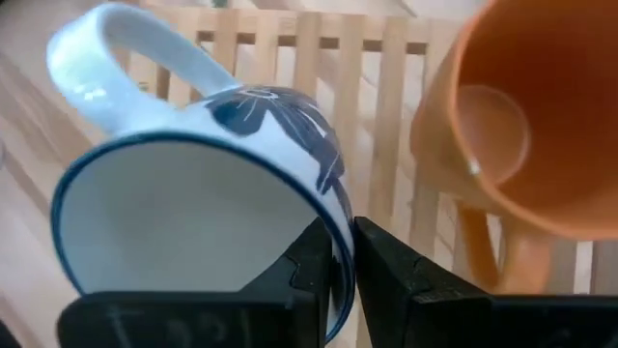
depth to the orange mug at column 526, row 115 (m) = 0.181
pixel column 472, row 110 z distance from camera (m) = 0.186
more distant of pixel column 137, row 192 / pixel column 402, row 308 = pixel column 137, row 192
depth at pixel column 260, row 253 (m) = 0.126
